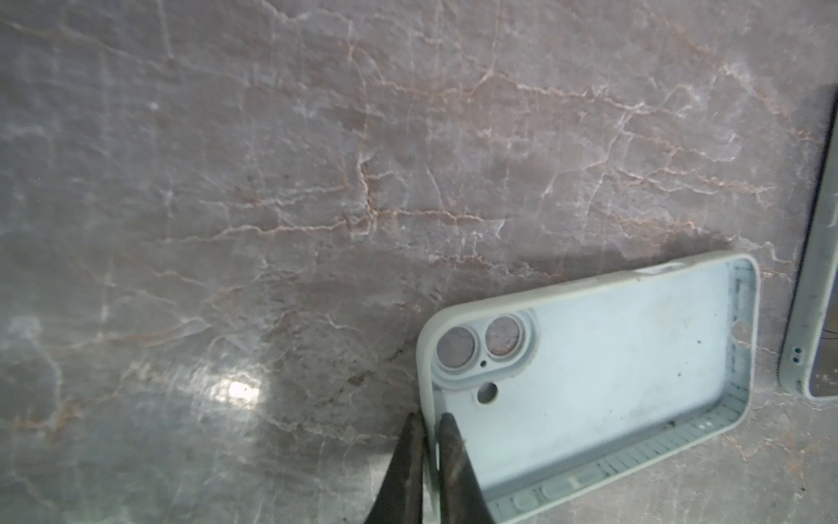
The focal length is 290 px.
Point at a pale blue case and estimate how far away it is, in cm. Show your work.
Location: (612, 377)
Opposite edges: (578, 281), (618, 477)
Span in the image = √((618 - 578)² + (477 - 281)²) = 200 px
Actual span ≈ 7.9 cm
Depth = focal length × actual span / span in the image = 290 × 7.9 / 200 = 11.5 cm
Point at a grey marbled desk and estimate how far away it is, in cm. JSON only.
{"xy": [272, 181], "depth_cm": 7.9}
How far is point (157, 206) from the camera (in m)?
0.073
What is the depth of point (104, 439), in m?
0.075
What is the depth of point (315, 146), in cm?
8.1
